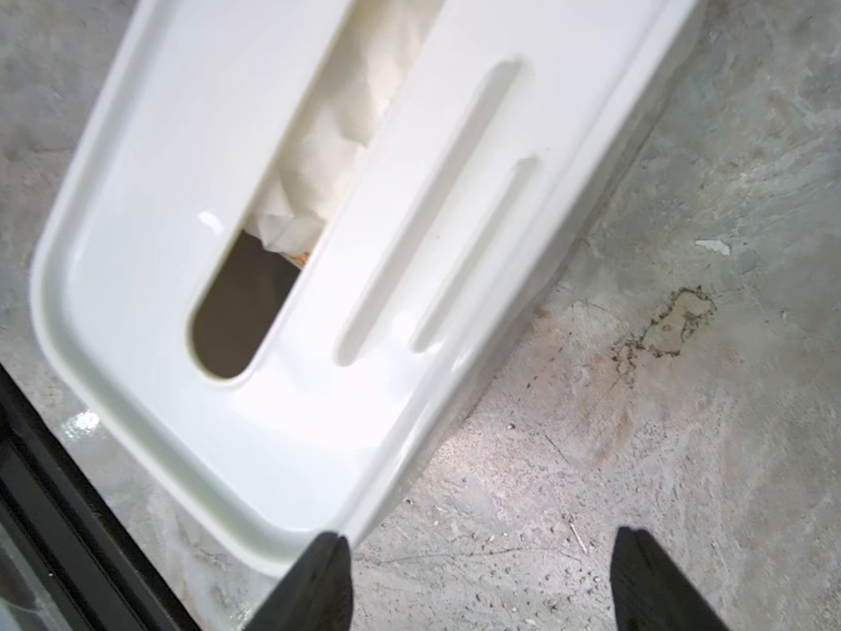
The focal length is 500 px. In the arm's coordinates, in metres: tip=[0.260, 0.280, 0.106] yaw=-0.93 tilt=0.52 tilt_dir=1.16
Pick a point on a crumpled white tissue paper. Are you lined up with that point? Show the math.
Crumpled white tissue paper: at (367, 92)
Going straight down, the gripper lands at: (547, 410)
Error right in the picture ≈ -0.035 m
Error up in the picture ≈ 0.092 m
Picture right, in the arm's axes = (cos(yaw), sin(yaw)) = (cos(-0.93), sin(-0.93)) = (0.598, -0.802)
Picture up, in the arm's axes = (-sin(yaw), cos(yaw)) = (0.802, 0.598)
Move = error right · picture right + error up · picture up = -0.035 · (0.598, -0.802) + 0.092 · (0.802, 0.598) = (0.053, 0.083) m
Goal = tip + move = (0.260, 0.280) + (0.053, 0.083) = (0.313, 0.363) m
Distance to move = √(0.053² + 0.083²) = 0.098 m
Lined up (within 0.02 m)? 0.098 ≥ 0.02, so no
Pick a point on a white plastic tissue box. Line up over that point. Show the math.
White plastic tissue box: at (580, 32)
Going straight down, the gripper lands at: (547, 410)
Error right in the picture ≈ 0.017 m
Error up in the picture ≈ 0.097 m
Picture right, in the arm's axes = (cos(yaw), sin(yaw)) = (cos(-0.93), sin(-0.93)) = (0.598, -0.802)
Picture up, in the arm's axes = (-sin(yaw), cos(yaw)) = (0.802, 0.598)
Move = error right · picture right + error up · picture up = 0.017 · (0.598, -0.802) + 0.097 · (0.802, 0.598) = (0.088, 0.044) m
Goal = tip + move = (0.260, 0.280) + (0.088, 0.044) = (0.348, 0.324) m
Distance to move = √(0.088² + 0.044²) = 0.098 m
Lined up to begin with (within 0.02 m)? 0.098 ≥ 0.02, so no
